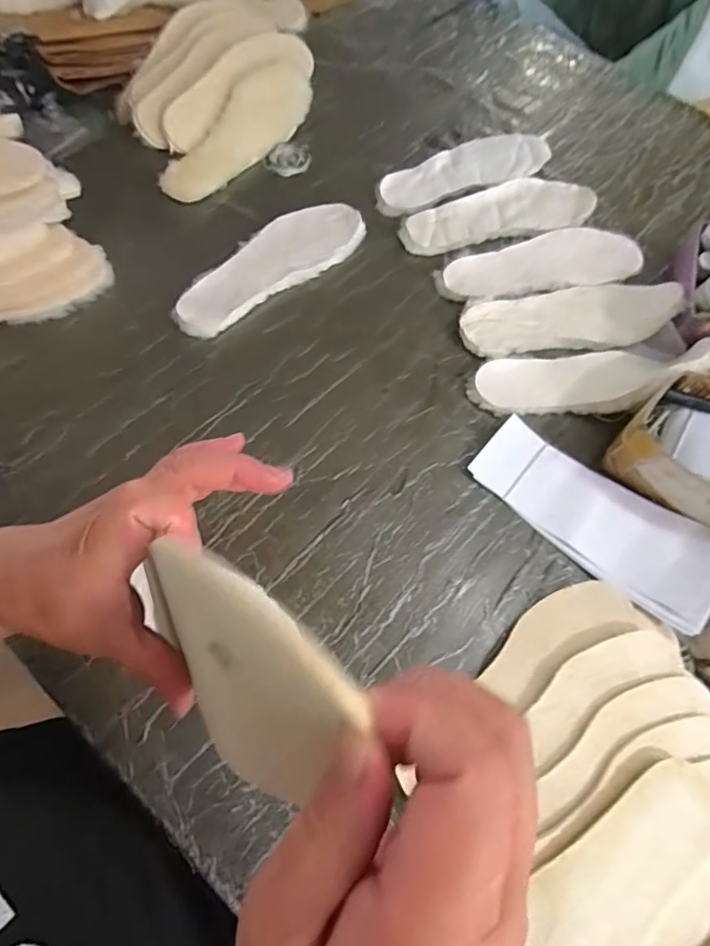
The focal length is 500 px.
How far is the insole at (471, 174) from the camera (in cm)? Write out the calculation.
Edge pixels: (376, 199), (547, 143)
Physical span ≈ 26.3 cm
Span in pixels = √((547 - 376)² + (199 - 143)²) = 180 px
Depth = focal length · physical span / span in pixels = 500 · 26.3 / 180 = 73.1 cm
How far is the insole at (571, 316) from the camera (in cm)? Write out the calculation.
Edge pixels: (459, 328), (682, 309)
Physical span ≈ 28.2 cm
Span in pixels = √((682 - 459)² + (328 - 309)²) = 224 px
Depth = focal length · physical span / span in pixels = 500 · 28.2 / 224 = 62.9 cm
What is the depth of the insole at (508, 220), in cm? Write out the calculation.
Edge pixels: (398, 234), (595, 193)
Physical span ≈ 28.1 cm
Span in pixels = √((595 - 398)² + (234 - 193)²) = 201 px
Depth = focal length · physical span / span in pixels = 500 · 28.1 / 201 = 69.9 cm
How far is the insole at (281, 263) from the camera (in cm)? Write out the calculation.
Edge pixels: (174, 320), (358, 211)
Physical span ≈ 27.7 cm
Span in pixels = √((358 - 174)² + (320 - 211)²) = 214 px
Depth = focal length · physical span / span in pixels = 500 · 27.7 / 214 = 64.7 cm
